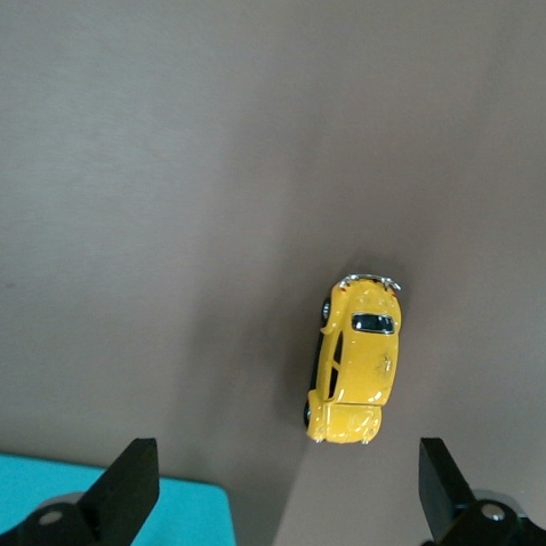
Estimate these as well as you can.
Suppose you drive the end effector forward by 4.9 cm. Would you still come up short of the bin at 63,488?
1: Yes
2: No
1

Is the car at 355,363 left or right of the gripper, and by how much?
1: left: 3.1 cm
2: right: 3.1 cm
2

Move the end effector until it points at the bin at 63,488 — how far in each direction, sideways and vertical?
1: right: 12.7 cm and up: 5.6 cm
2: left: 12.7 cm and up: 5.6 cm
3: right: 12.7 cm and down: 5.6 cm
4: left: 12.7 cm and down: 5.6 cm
4

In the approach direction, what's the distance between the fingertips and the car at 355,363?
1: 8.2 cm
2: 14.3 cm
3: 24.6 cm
1

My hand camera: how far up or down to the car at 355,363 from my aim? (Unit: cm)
Up: 0.8 cm

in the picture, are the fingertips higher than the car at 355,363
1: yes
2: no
2

